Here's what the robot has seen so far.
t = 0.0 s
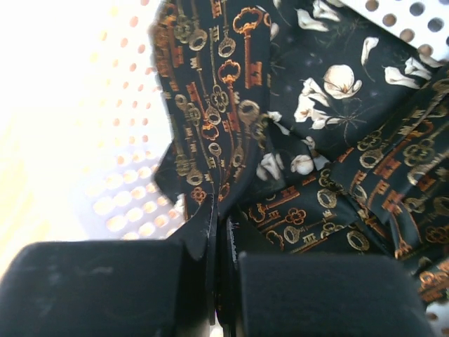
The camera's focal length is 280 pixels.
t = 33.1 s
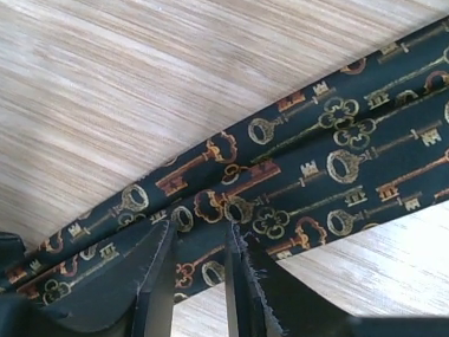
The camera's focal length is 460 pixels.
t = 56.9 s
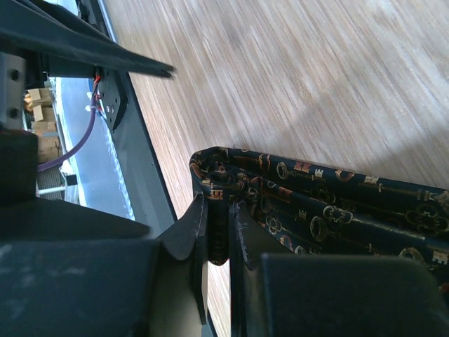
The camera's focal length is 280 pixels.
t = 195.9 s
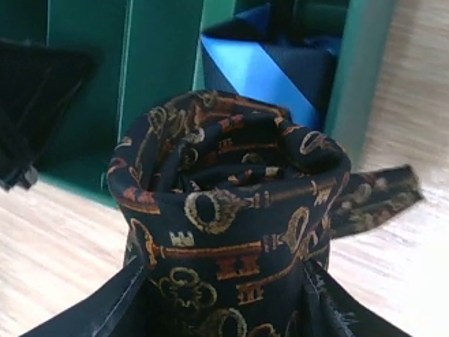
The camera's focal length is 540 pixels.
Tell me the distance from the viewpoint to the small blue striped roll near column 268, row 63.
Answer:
21.9 cm
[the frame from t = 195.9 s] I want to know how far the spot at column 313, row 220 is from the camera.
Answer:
11.1 cm
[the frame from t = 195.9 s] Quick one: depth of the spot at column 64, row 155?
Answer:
31.3 cm
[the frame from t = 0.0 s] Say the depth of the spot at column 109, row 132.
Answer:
22.5 cm
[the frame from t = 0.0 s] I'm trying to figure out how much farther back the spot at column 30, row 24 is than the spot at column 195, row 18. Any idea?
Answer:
10.0 cm
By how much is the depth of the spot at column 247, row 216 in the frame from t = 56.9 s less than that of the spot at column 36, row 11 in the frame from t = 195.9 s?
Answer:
24.6 cm
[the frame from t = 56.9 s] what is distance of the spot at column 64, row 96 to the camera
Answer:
71.1 cm
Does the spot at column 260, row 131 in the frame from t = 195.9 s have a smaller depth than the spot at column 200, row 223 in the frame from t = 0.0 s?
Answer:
no
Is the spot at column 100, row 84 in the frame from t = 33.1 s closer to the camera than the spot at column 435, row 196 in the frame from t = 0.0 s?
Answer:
no
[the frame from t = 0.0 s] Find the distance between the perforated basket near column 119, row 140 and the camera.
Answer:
22.4 cm
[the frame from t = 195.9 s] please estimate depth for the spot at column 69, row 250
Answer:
42.4 cm
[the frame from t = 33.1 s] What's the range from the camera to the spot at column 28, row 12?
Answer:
16.1 cm
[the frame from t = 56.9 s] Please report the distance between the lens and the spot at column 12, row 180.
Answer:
14.5 cm
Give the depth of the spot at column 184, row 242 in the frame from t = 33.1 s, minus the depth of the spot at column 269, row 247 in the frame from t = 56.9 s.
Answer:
7.7 cm
